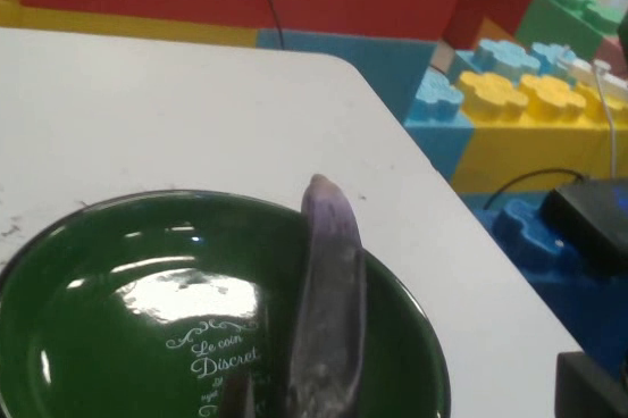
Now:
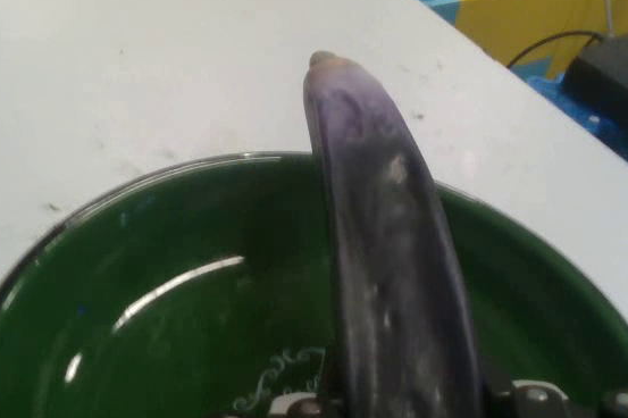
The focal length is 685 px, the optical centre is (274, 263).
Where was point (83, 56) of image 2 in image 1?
[130, 109]
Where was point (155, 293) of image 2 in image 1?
[135, 264]
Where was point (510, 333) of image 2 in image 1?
[367, 341]
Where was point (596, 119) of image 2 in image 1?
[561, 244]
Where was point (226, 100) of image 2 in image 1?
[224, 158]
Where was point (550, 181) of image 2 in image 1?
[444, 258]
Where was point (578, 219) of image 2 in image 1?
[455, 287]
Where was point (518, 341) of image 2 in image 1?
[371, 347]
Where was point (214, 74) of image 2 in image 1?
[220, 139]
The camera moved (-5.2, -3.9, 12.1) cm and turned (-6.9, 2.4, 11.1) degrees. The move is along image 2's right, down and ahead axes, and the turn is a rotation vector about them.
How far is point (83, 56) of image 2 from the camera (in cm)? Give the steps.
In image 1: (130, 109)
Lens distortion: small
Without the rotation = (130, 109) rotated by (6.9, -2.4, -11.1) degrees = (58, 53)
Shift in x = 58 - 83 = -25 px
Pixels from centre = 58 - 274 = -216 px
Depth = (focal length * move right - pixels from centre * move ahead) / shift = (685 * (-5.2) - (-216) * 12.1) / (-25) = (-3562 - (-2613.6)) / (-25) = -948.4 / (-25) = 37.9 cm
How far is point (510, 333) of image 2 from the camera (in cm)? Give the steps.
In image 1: (367, 341)
Lens distortion: small
Without the rotation = (367, 341) rotated by (6.9, -2.4, -11.1) degrees = (343, 242)
Shift in x = 343 - 510 = -167 px
Pixels from centre = 343 - 274 = 69 px
Depth = (focal length * move right - pixels from centre * move ahead) / shift = (685 * (-5.2) - 69 * 12.1) / (-167) = (-3562 - 834.9) / (-167) = -4396.9 / (-167) = 26.3 cm
